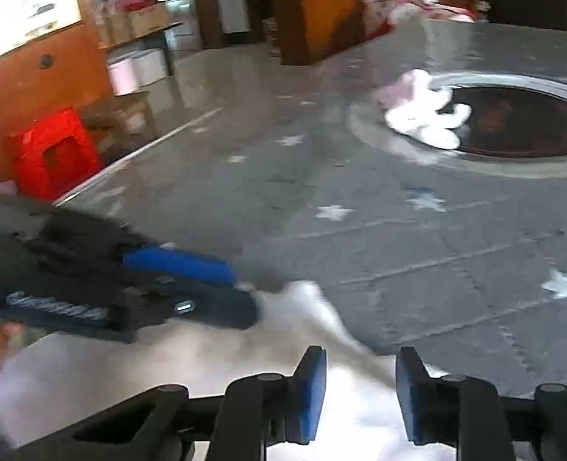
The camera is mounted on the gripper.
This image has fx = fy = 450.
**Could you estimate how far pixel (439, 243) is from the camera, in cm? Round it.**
27 cm

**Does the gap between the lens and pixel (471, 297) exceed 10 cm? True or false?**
true

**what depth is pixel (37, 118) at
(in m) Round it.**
1.84 m

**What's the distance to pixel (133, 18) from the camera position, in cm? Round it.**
361 cm

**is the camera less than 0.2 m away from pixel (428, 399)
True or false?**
true

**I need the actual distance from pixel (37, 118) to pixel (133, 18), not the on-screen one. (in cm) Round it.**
225 cm

